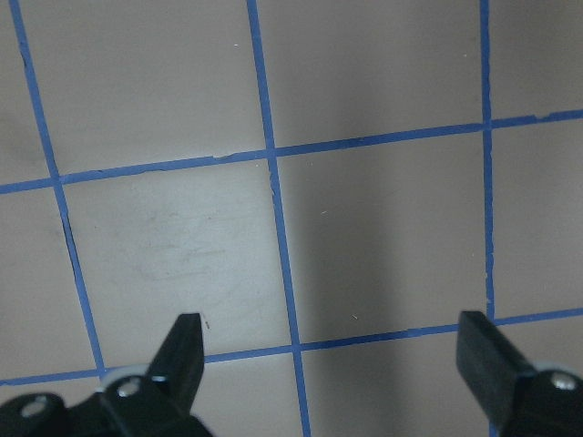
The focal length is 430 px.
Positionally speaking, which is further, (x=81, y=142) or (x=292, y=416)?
(x=292, y=416)

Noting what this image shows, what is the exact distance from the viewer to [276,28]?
1.447 feet

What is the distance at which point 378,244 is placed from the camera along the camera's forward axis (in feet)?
1.623

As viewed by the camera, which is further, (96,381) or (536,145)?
(96,381)

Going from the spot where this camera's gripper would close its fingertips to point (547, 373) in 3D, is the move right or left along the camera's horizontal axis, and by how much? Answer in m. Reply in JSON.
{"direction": "right", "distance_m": 0.051}

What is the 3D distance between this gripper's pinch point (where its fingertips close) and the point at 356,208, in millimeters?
334

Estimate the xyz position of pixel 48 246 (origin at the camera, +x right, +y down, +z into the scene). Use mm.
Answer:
(-285, 33, 485)

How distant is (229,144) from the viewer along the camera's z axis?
1.528ft

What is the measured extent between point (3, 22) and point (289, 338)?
46.0 centimetres

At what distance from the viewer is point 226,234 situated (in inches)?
19.21

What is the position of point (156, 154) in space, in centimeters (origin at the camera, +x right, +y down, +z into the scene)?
(-15.6, -6.9, 46.6)

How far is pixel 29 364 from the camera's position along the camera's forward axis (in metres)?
0.516

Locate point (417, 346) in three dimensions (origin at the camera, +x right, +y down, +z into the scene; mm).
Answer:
(146, 159, 524)

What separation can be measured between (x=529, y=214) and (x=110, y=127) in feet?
1.575

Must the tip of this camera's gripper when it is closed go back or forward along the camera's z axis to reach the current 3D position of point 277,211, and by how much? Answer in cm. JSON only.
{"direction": "forward", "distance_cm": 32.4}

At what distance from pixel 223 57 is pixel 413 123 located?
0.704 feet

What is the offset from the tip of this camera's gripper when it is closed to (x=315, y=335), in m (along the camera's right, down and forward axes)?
(0.009, 0.105, 0.358)

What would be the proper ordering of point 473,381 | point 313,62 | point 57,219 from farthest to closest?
point 57,219, point 313,62, point 473,381

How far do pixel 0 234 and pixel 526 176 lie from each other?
600 millimetres

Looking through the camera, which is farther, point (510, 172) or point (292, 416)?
point (292, 416)

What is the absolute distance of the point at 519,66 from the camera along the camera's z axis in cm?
45.6

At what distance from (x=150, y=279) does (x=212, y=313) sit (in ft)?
0.272

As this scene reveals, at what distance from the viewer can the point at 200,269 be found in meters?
0.496

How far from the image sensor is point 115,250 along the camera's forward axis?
1.602ft

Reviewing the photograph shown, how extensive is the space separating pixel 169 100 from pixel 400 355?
402 millimetres

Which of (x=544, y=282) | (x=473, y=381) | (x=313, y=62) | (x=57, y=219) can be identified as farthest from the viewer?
(x=544, y=282)

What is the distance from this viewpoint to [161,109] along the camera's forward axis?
0.456 metres
